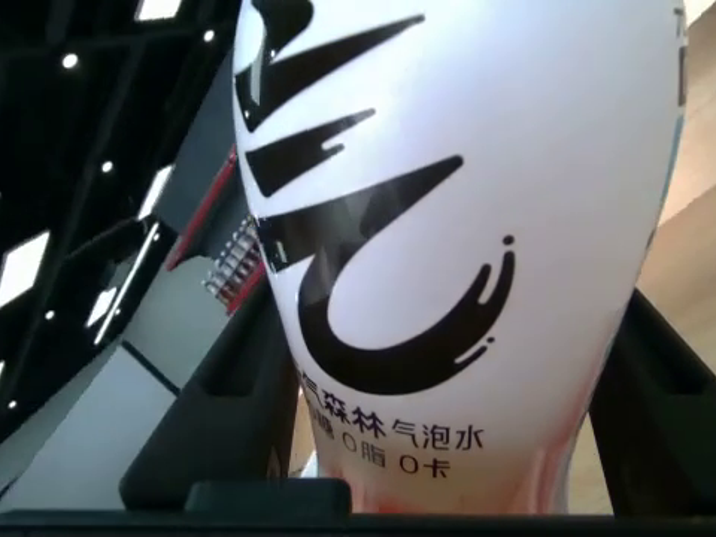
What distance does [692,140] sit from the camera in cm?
44.4

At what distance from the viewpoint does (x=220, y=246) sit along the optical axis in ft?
7.520

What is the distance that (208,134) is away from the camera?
2.118 metres

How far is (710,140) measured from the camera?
43.6cm

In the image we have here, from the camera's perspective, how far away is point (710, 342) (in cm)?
33.2

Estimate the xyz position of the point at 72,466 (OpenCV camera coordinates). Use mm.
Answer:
(-455, 318, 818)

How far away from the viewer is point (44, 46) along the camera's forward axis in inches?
107.15

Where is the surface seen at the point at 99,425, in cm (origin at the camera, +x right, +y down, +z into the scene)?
(-39.7, 24.4, 78.5)

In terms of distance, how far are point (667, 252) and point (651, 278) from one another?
29 millimetres

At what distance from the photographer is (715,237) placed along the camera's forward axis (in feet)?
1.297

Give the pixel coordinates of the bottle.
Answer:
[448, 254]

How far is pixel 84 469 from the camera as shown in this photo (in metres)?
0.814
